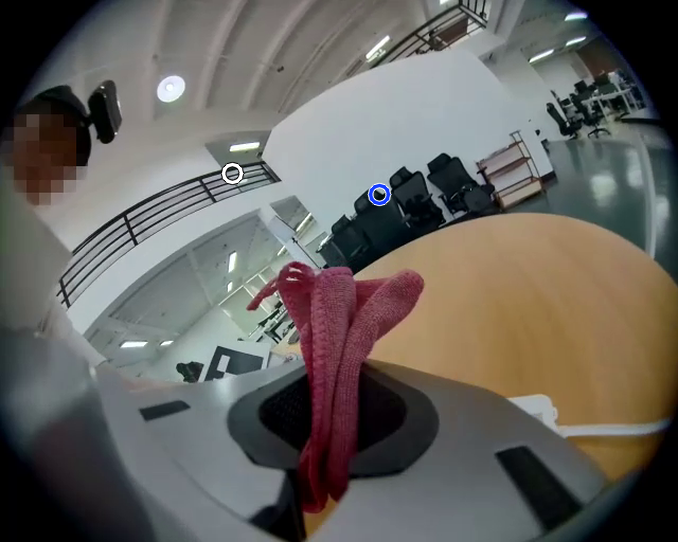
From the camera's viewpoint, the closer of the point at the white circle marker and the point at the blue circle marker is the point at the blue circle marker.
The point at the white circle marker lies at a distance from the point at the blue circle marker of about 308 centimetres.
